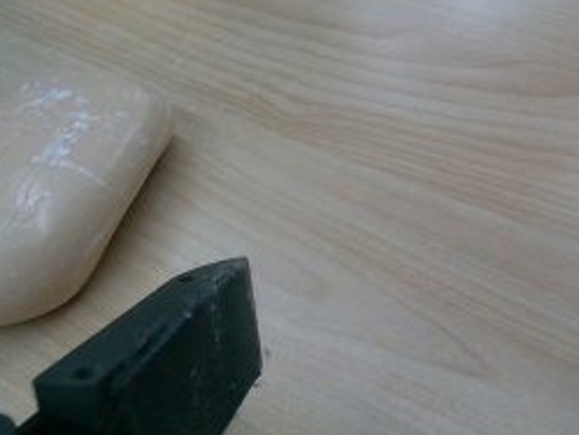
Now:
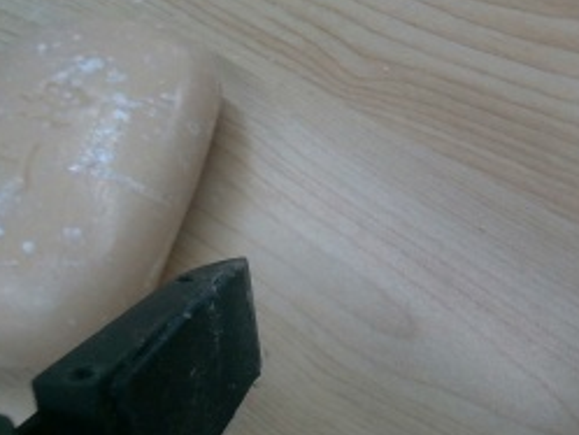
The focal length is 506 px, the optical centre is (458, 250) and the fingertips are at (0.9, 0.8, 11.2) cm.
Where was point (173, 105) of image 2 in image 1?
[126, 120]
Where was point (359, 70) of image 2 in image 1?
[294, 111]
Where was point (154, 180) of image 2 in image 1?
[103, 170]
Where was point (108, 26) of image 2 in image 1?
[81, 73]
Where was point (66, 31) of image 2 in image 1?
[47, 77]
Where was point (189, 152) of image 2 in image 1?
[136, 155]
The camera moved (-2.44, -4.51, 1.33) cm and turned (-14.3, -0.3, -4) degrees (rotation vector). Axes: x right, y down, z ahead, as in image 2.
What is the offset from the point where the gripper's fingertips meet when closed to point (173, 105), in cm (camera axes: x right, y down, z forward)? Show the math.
Same point in image 1: (126, 120)
Lens distortion: small
Corrected for the turn = (126, 120) rotated by (14.3, 0.3, 4) degrees = (109, -53)
Parallax in y = -53 - 105 = -158 px
Pixels from centre = -53 - 250 = -303 px
Depth = (focal length · move down - pixels from centre · move ahead) / parallax = (506 · (-4.51) - (-303) · 1.33) / (-158) = (-2282.06 - (-402.99)) / (-158) = -1879.07 / (-158) = 11.9 cm
Right of the camera = (x - centre x) · depth / focal length = (173 - 458) · 11.9 / 506 = -6.7 cm
Down from the camera = (y - centre y) · depth / focal length = (105 - 250) · 11.9 / 506 = -3.4 cm
From the fingertips = (right, down, depth) - fingertips = (-6.7, -3.4, 11.9) - (0.9, 0.8, 11.2) = (-7.6, -4.2, 0.7) cm
If I closed now, would that point be between the fingertips? no
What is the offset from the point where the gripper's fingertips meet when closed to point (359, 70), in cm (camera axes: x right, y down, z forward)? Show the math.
Same point in image 1: (294, 111)
Lens distortion: small
Corrected for the turn = (294, 111) rotated by (14.3, 0.3, 4) degrees = (295, -51)
Parallax in y = -51 - 70 = -121 px
Pixels from centre = -51 - 250 = -301 px
Depth = (focal length · move down - pixels from centre · move ahead) / parallax = (506 · (-4.51) - (-301) · 1.33) / (-121) = (-2282.06 - (-400.33)) / (-121) = -1881.73 / (-121) = 15.6 cm
Right of the camera = (x - centre x) · depth / focal length = (359 - 458) · 15.6 / 506 = -3.1 cm
Down from the camera = (y - centre y) · depth / focal length = (70 - 250) · 15.6 / 506 = -5.5 cm
From the fingertips = (right, down, depth) - fingertips = (-3.1, -5.5, 15.6) - (0.9, 0.8, 11.2) = (-4.0, -6.3, 4.4) cm
If I closed now, would that point be between the fingertips? no
